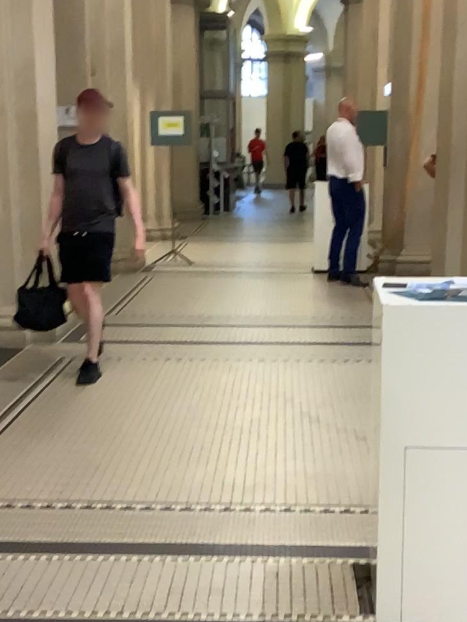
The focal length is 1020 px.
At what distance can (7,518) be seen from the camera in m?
4.01

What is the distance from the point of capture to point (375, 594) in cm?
302

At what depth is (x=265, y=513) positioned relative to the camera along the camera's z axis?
4.05 meters

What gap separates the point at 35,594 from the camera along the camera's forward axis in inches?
130

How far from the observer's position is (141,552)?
366 cm

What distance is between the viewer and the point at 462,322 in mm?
2832

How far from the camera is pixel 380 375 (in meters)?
2.89

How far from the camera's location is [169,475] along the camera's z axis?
4.49 meters

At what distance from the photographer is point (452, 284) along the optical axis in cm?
301
